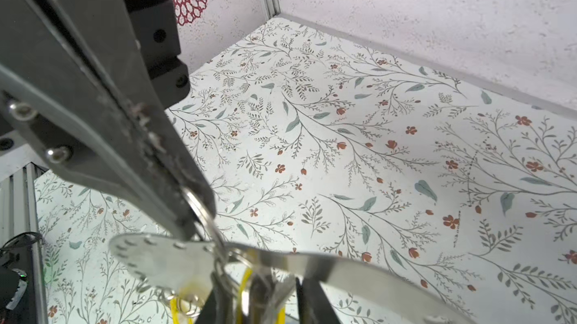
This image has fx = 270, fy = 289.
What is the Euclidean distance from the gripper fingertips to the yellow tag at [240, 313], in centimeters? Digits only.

1.3

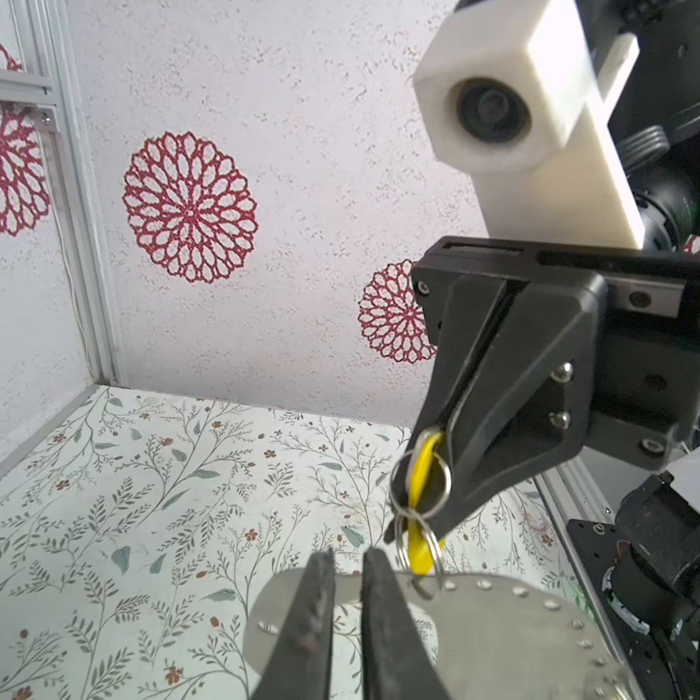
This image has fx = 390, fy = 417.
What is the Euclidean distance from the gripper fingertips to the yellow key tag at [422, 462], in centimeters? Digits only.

3.5

